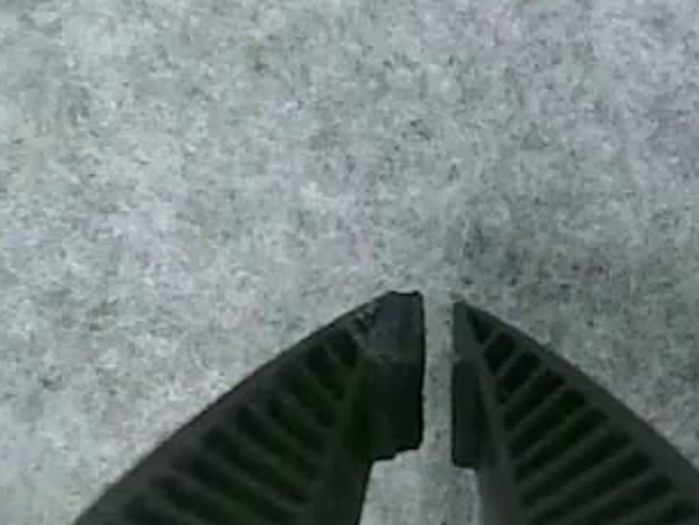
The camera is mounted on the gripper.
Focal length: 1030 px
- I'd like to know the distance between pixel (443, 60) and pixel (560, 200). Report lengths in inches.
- Roughly 1.0 inches
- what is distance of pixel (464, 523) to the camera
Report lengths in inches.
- Roughly 5.5 inches
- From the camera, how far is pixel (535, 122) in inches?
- Roughly 5.5 inches
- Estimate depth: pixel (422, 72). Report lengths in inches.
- Roughly 5.6 inches
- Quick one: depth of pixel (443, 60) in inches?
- Roughly 5.6 inches
